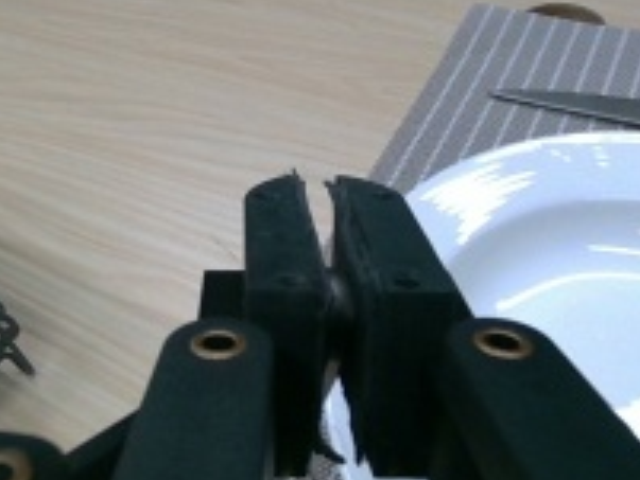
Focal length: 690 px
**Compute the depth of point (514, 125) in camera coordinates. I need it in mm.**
359mm

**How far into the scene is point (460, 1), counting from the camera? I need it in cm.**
43.9cm

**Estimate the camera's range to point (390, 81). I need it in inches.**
15.6in

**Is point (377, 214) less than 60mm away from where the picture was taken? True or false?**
false

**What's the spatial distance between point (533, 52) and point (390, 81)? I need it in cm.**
8.1cm

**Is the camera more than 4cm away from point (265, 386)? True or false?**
true

